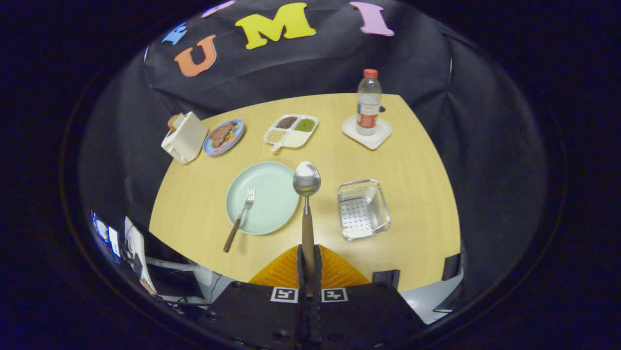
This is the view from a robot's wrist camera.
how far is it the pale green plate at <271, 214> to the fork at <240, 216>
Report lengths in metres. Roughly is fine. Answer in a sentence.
It comes to 0.08 m.

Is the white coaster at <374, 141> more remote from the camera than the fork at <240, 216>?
Yes

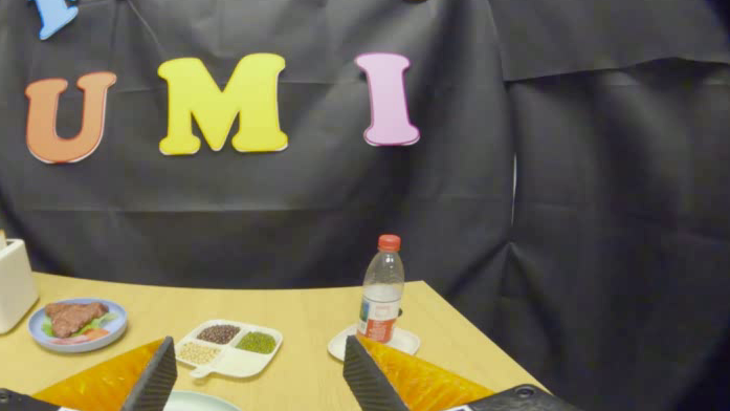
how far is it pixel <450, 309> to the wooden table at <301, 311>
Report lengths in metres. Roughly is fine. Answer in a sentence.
It comes to 0.32 m.

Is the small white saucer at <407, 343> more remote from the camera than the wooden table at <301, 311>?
No

